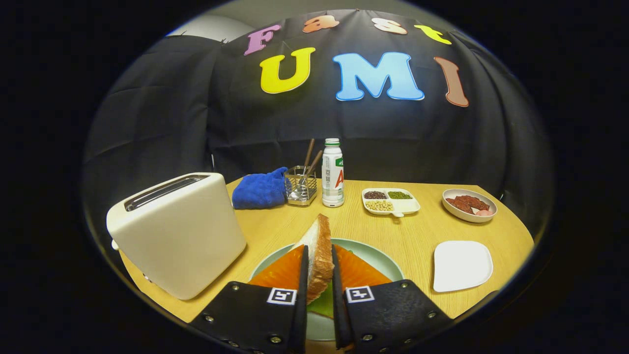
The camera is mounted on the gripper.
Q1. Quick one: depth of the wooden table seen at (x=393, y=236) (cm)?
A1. About 30.6 cm

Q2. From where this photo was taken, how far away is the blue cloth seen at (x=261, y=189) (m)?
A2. About 0.443 m

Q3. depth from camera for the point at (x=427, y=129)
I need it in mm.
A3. About 498 mm

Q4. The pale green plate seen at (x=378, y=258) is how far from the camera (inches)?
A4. About 8.9 in

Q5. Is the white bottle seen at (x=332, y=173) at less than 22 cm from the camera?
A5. No

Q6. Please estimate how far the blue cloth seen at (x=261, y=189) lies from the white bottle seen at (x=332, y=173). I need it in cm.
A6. About 21.1 cm

